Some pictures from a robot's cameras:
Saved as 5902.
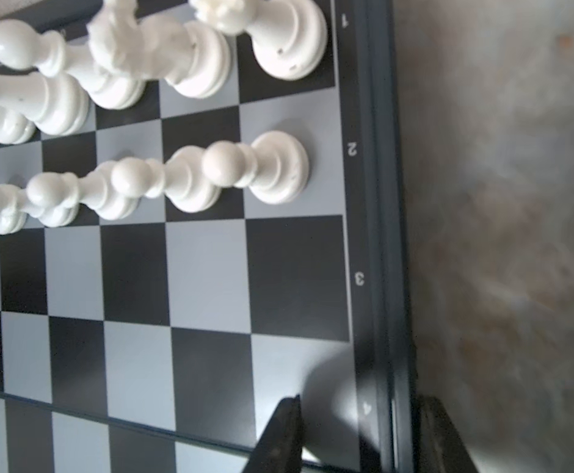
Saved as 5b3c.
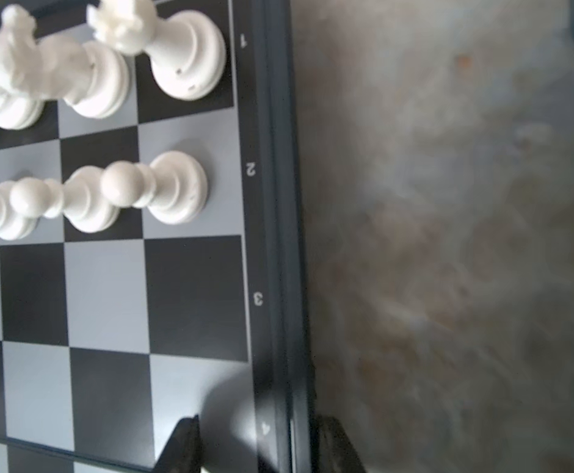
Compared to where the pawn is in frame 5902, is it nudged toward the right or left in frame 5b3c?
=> left
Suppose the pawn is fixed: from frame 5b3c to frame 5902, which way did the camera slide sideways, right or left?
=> left
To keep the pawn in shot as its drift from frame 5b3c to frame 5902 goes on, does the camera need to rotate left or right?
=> right
